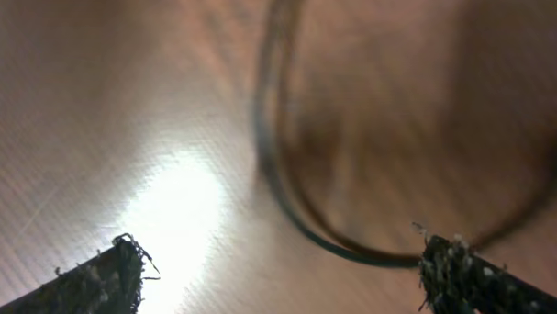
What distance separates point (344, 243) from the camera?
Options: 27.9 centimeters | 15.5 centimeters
15.5 centimeters
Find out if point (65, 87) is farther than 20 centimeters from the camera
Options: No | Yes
No
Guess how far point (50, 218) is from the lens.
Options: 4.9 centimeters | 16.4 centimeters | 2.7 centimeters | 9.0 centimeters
16.4 centimeters
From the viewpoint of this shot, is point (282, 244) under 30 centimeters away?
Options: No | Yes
Yes
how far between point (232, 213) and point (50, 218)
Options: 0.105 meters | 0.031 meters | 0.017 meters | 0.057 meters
0.105 meters
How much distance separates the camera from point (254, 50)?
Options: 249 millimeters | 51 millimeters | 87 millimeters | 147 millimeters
147 millimeters
